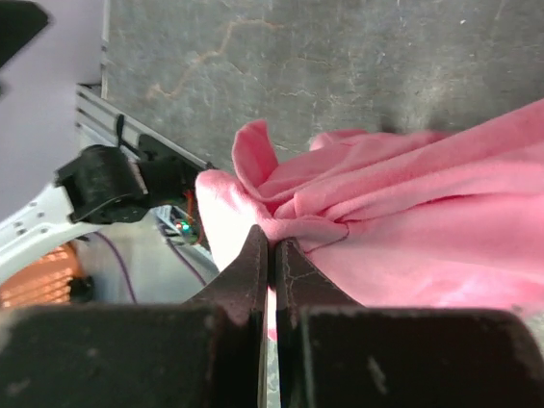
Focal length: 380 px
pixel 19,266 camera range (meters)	0.433
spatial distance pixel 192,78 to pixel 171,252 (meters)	0.261
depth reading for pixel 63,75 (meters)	0.649
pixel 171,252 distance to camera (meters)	0.580
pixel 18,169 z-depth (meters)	0.663
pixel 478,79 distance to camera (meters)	0.275
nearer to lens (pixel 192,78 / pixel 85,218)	pixel 85,218
